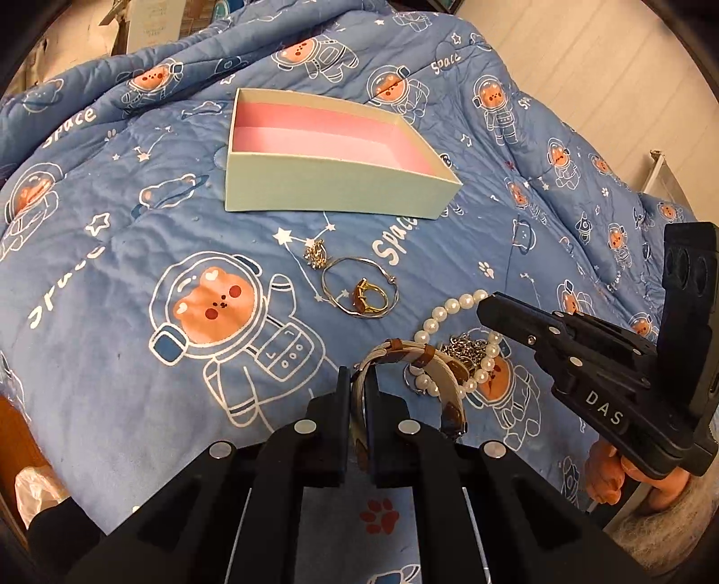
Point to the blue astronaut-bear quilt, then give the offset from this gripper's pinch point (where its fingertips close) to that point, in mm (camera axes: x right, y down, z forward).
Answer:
[135,270], offset (-133, -54, -7)

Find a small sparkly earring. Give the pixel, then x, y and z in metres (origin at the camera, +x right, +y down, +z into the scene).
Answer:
(316, 254), at (-0.029, -0.032, 0.181)

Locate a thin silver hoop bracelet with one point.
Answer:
(360, 288)

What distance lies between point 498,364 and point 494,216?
0.215 metres

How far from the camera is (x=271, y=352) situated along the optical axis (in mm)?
136

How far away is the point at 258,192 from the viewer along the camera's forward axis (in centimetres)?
16.8

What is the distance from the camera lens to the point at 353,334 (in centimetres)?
16.3

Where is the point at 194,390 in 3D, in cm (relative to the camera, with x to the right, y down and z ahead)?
(-7.7, 4.1, 10.9)

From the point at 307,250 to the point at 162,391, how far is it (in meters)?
0.126

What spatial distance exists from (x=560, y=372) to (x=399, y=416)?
0.242ft

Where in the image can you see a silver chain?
(463, 351)

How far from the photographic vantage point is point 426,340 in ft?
0.591

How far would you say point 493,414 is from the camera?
0.173 m

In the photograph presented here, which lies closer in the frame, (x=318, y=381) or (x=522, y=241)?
(x=318, y=381)

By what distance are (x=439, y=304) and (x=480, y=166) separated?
1.072 ft

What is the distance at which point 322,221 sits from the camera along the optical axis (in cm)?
20.3

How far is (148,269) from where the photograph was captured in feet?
0.421

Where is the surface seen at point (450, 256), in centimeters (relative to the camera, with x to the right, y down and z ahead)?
(8.4, -4.3, 24.3)

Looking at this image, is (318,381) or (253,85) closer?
(318,381)

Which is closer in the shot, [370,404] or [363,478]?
[370,404]

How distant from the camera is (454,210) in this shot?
29.0 centimetres
